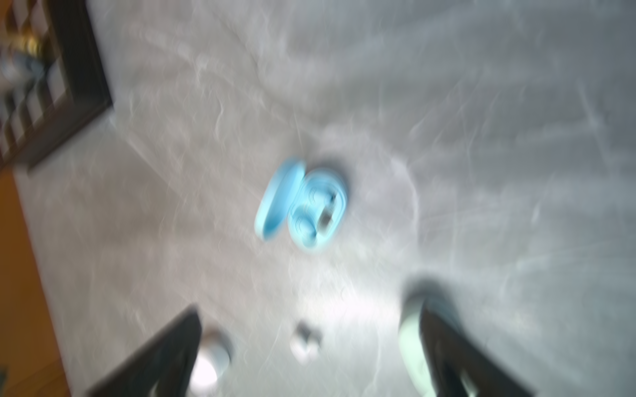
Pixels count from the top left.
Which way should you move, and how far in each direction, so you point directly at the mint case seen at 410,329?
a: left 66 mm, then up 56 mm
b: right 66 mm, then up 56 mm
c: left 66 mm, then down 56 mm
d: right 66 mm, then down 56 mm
d: right 66 mm, then down 56 mm
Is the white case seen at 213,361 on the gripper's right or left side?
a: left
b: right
a: left
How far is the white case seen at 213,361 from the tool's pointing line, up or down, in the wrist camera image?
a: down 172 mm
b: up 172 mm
a: down 172 mm
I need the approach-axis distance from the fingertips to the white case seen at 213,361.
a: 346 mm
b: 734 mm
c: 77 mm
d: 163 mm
c: 77 mm
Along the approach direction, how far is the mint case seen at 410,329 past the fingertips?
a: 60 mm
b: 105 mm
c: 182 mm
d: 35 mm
d: 35 mm
